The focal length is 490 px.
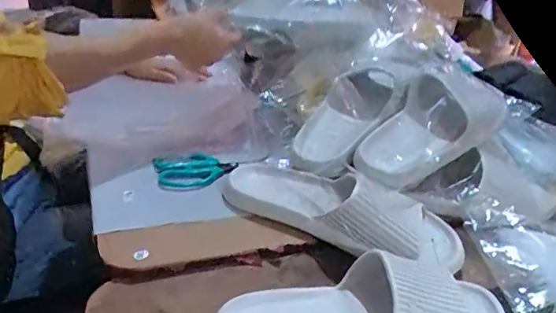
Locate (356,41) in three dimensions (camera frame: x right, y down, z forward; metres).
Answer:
(0.139, -0.204, 0.860)

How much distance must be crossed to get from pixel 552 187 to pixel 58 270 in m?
0.747

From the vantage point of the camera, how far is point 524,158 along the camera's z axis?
727 millimetres

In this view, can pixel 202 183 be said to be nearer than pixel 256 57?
Yes

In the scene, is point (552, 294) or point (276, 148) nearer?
point (552, 294)

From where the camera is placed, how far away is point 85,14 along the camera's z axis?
1.182 m

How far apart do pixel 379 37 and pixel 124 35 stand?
47.6 centimetres

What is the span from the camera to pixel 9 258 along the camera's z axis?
70.5 centimetres

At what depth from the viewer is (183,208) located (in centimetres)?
63.9

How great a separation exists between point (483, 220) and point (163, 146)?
45.7 cm

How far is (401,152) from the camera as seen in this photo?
616 mm

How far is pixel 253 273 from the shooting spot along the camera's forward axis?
52.7 cm

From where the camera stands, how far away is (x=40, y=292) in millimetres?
754

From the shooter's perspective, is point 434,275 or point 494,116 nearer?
point 434,275

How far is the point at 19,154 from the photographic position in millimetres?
827

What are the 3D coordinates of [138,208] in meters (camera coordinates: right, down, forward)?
(-0.178, 0.067, 0.621)

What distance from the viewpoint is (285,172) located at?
0.633 metres

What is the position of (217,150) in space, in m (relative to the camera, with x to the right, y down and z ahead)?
(-0.091, -0.009, 0.732)

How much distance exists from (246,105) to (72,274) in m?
0.375

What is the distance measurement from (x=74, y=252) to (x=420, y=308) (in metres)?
0.571

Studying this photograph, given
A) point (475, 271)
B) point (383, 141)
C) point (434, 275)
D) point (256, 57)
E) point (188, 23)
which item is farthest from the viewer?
point (256, 57)

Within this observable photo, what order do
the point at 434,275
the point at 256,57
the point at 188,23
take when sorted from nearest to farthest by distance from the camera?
the point at 434,275 < the point at 188,23 < the point at 256,57

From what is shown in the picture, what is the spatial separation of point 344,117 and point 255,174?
150 millimetres
